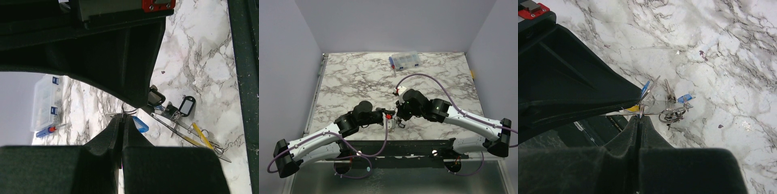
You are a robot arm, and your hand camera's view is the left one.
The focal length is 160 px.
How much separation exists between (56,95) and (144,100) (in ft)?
1.69

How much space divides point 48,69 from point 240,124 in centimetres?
28.9

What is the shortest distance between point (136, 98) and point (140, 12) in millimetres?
74

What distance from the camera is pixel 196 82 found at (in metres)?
0.32

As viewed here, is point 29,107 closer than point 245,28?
No

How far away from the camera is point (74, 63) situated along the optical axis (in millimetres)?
91

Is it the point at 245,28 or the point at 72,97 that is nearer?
the point at 245,28

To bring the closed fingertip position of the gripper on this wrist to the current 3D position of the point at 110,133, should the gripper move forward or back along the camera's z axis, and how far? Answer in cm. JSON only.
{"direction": "back", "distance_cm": 5.3}

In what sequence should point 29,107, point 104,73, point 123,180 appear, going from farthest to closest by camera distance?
point 29,107 → point 104,73 → point 123,180

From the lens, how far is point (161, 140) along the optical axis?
1.071 ft

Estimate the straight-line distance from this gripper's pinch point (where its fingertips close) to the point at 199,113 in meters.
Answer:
0.20

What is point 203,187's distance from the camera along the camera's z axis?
2.8 cm

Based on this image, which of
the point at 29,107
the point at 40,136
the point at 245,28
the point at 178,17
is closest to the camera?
the point at 245,28

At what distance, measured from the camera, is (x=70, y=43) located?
0.09 metres

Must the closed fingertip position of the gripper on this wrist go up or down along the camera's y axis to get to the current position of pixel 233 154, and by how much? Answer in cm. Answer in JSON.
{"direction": "down", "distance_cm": 7.1}

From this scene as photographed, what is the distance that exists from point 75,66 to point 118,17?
3.9 cm

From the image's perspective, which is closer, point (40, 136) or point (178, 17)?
point (178, 17)

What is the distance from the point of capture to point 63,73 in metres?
0.09

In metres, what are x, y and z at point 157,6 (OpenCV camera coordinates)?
(0.013, -0.045, 0.076)

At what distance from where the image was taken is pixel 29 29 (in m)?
0.06

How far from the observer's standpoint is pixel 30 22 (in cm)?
6.3

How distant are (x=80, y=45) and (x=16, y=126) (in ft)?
2.23

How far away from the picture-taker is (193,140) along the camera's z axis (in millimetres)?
292

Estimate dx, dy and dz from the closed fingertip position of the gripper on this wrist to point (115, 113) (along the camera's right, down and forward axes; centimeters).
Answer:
(-3.2, 1.8, 26.7)

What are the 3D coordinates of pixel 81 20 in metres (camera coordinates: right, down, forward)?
(-0.021, -0.033, 0.067)

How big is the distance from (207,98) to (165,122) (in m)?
0.10

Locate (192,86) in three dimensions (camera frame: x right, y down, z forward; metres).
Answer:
(0.123, -0.025, 0.317)
